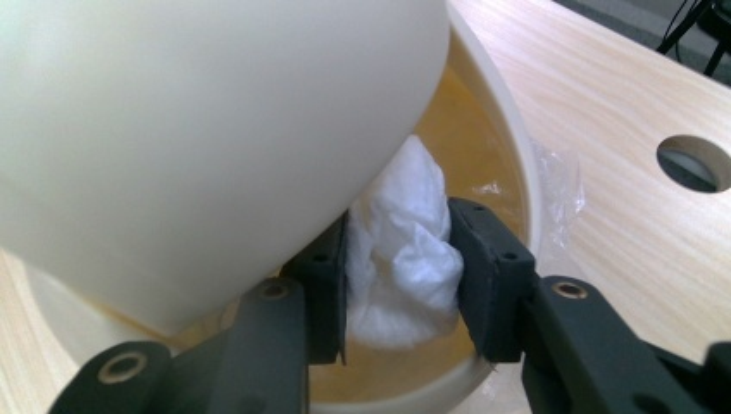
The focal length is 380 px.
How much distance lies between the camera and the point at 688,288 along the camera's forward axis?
0.225m

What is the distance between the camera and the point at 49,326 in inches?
9.20

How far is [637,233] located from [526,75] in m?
0.152

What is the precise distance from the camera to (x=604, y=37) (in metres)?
0.331

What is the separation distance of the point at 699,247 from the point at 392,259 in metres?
0.255

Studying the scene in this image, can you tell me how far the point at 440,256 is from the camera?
0.282 ft

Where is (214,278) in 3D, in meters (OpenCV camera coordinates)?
(-0.029, 0.014, 0.071)

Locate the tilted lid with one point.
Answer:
[207,121]

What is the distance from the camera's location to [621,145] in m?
0.275

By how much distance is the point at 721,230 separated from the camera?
241mm

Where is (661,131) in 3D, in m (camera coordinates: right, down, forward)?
(0.223, -0.056, 0.280)

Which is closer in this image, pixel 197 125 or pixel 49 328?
pixel 197 125

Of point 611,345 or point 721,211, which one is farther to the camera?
point 721,211

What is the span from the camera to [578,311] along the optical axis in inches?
2.49

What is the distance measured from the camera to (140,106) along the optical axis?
0.071m

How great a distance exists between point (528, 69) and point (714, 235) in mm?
177

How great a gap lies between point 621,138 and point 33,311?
0.426 meters
